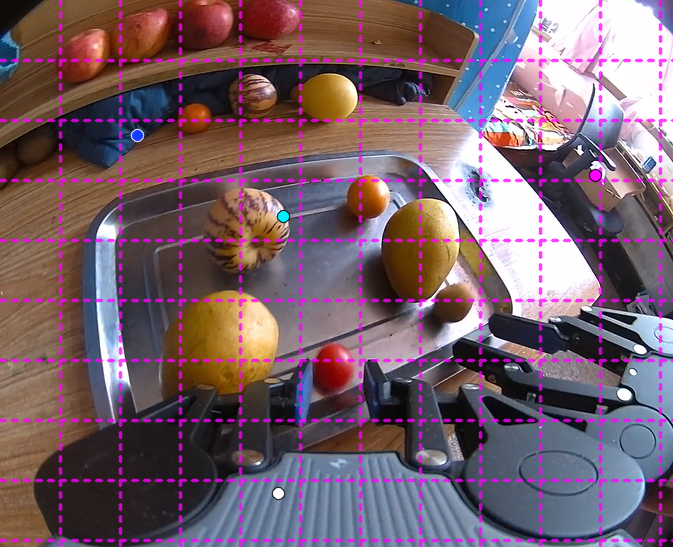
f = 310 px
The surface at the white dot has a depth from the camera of 4.9 cm.
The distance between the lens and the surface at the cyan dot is 17.9 cm.
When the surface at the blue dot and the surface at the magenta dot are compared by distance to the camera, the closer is the surface at the blue dot.
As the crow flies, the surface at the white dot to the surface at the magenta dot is 160.8 cm.
